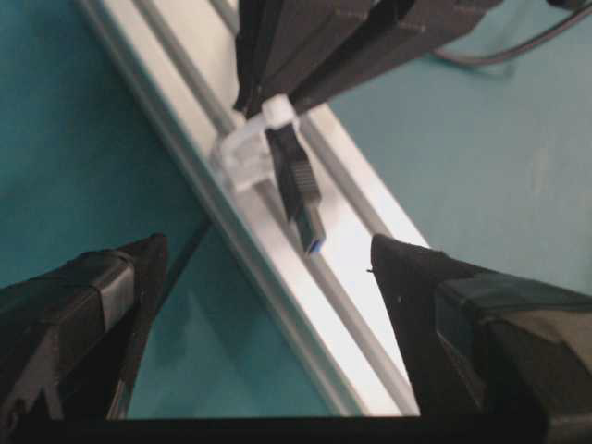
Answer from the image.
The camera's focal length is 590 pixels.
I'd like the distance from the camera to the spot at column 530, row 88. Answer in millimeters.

304 millimeters or so.

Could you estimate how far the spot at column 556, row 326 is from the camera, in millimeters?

Close to 86 millimeters.

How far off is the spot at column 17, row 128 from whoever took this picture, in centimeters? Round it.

23 centimeters or so.

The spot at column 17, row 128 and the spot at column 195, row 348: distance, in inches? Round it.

approx 4 inches

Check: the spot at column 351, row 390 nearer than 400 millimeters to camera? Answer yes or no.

Yes

